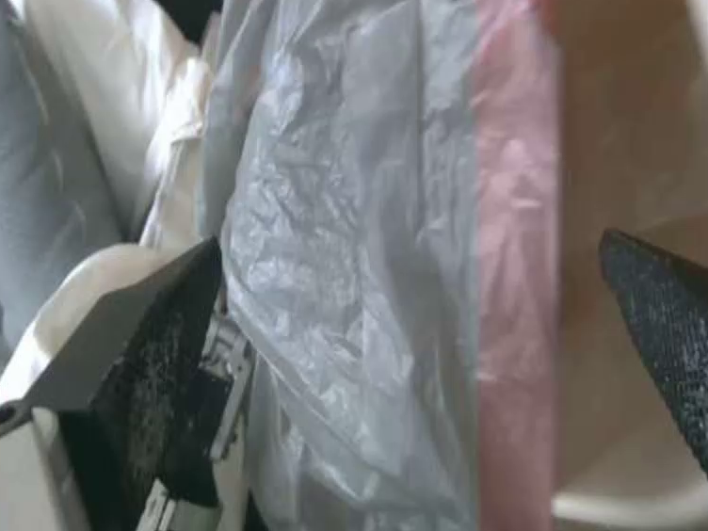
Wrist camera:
Looking through the camera, the surface at column 123, row 124 is about 52 cm away.
The actual distance between the surface at column 12, row 231 and the surface at column 139, row 202 is close to 12 cm.
The camera is separated from the surface at column 12, row 231 by 47 cm.
The segment joining the surface at column 123, row 124 and the surface at column 203, row 68 has a length of 11 cm.
The z-distance from the camera to the surface at column 121, row 105 is 52 cm.
The straight-line distance between the surface at column 60, row 214 and the surface at column 121, row 105 is 11 cm.
